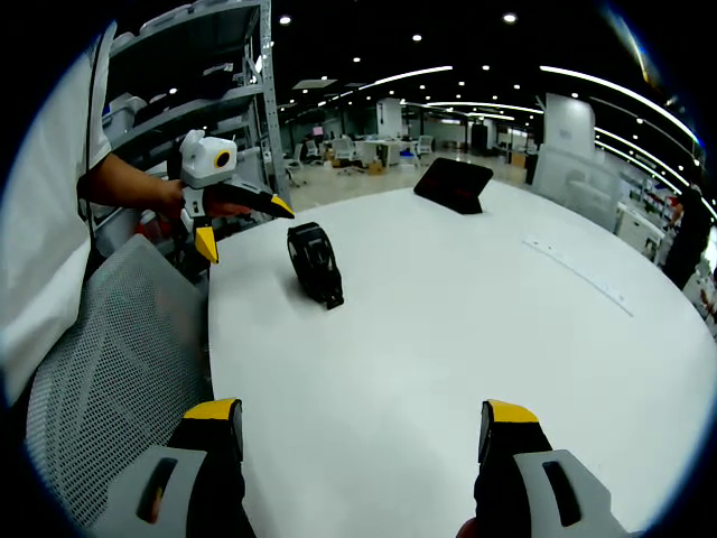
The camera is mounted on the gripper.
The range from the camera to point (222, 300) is 0.31 metres.
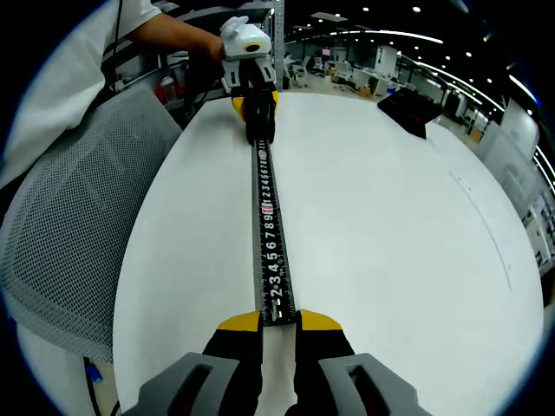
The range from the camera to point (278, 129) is 0.31 metres.
